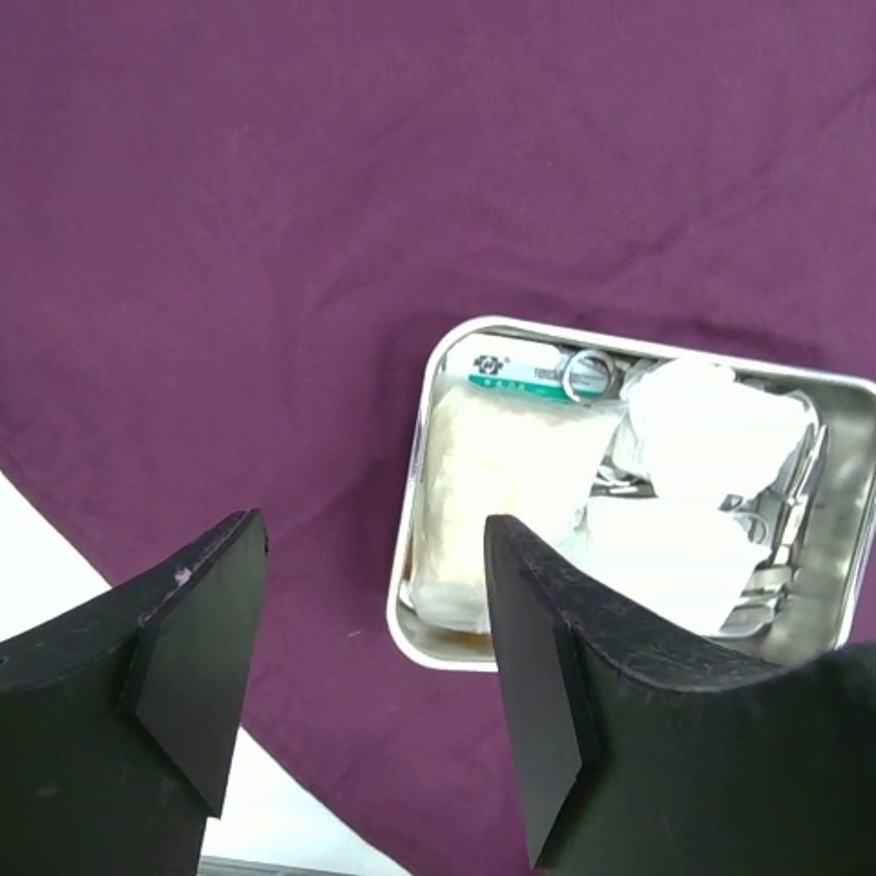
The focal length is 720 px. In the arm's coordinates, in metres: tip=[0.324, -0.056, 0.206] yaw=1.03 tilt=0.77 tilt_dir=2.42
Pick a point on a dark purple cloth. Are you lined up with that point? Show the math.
Dark purple cloth: at (170, 241)
Spot straight below the gripper: (318, 429)
Error right in the image ≈ -0.063 m
Error up in the image ≈ 0.085 m
Image right, in the arm's axes = (cos(yaw), sin(yaw)) = (cos(1.03), sin(1.03)) = (0.515, 0.857)
Image up, in the arm's axes = (-sin(yaw), cos(yaw)) = (-0.857, 0.515)
Move = error right × image right + error up × image up = -0.063 × (0.515, 0.857) + 0.085 × (-0.857, 0.515) = (-0.105, -0.010) m
New position = tip + move = (0.324, -0.056) + (-0.105, -0.010) = (0.219, -0.066) m
Distance to move = √((-0.105)² + (-0.010)²) = 0.105 m
Lined up (within 0.02 m)? 0.105 ≥ 0.02, so no
